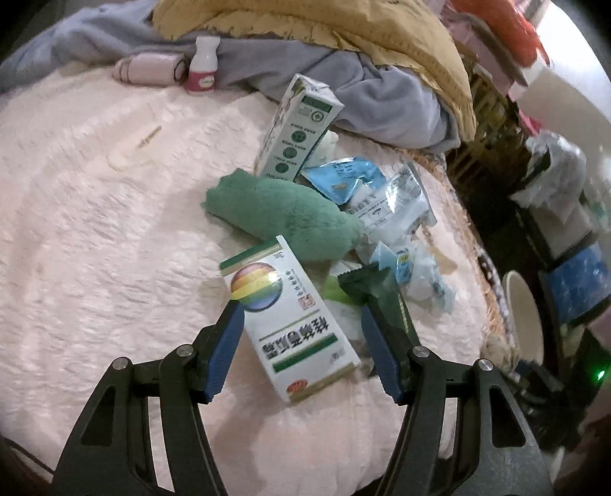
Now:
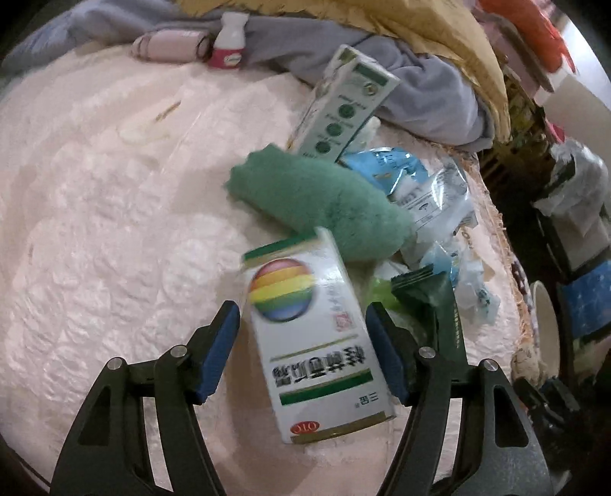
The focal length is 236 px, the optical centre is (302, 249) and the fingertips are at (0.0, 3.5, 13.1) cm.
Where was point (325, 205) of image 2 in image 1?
[283, 218]
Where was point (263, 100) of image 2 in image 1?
[234, 122]
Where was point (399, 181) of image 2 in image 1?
[354, 190]
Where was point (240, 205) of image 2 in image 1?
[215, 221]
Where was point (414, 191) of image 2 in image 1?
[368, 198]
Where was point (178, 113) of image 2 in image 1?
[160, 138]
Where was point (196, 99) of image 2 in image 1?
[175, 124]
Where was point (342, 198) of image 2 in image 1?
[297, 211]
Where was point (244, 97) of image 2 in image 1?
[218, 119]
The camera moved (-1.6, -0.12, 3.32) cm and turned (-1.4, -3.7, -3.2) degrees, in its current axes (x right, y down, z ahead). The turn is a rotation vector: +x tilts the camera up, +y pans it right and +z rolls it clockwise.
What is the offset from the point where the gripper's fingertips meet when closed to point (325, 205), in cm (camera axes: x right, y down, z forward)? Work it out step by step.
In image 1: (283, 218)
Lens distortion: small
Without the rotation = (283, 218) rotated by (1.4, 3.7, 3.2) degrees = (300, 212)
Shift in x = 300 - 325 = -25 px
Pixels from centre = 300 - 302 = -2 px
Depth = (focal length × move right - pixels from centre × move ahead) / shift = (236 × (-1.6) - (-2) × 3.32) / (-25) = (-377.6 - (-6.64)) / (-25) = -370.96 / (-25) = 14.8 cm
Right of the camera = (x - centre x) × depth / focal length = (325 - 302) × 14.8 / 236 = 1.4 cm
Down from the camera = (y - centre y) × depth / focal length = (205 - 249) × 14.8 / 236 = -2.8 cm
Offset = (right, down, depth) - fingertips = (1.4, -2.8, 14.8) - (0.0, 3.5, 13.1) = (1.4, -6.3, 1.7) cm
Between the fingers? no
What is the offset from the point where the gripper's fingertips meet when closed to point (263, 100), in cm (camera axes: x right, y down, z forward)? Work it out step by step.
In image 1: (234, 122)
Lens distortion: too large to triangulate
Depth by eye ≈ 24.4 cm
Right of the camera ≈ -4.8 cm
Down from the camera ≈ -18.2 cm
Offset = (right, down, depth) - fingertips = (-4.8, -18.2, 24.4) - (0.0, 3.5, 13.1) = (-4.8, -21.7, 11.3) cm
Between the fingers? no
